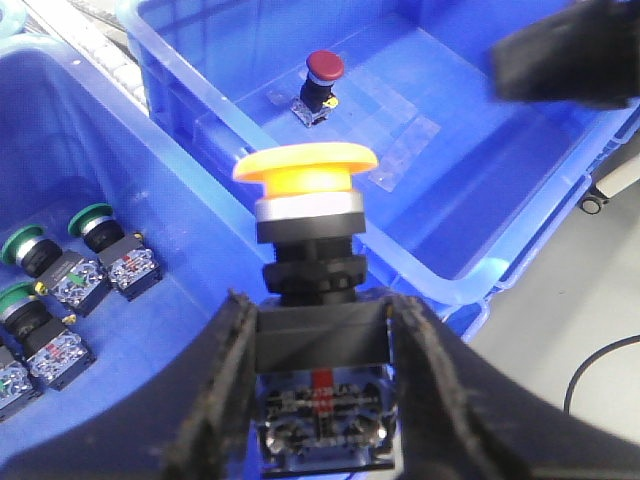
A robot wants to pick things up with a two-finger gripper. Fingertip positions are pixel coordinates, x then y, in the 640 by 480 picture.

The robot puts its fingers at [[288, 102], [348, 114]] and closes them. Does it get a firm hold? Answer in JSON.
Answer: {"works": false, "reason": "misses"}

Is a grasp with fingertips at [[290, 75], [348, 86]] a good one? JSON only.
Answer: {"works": true}

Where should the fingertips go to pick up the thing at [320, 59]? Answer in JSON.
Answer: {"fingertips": [[291, 70], [350, 97]]}

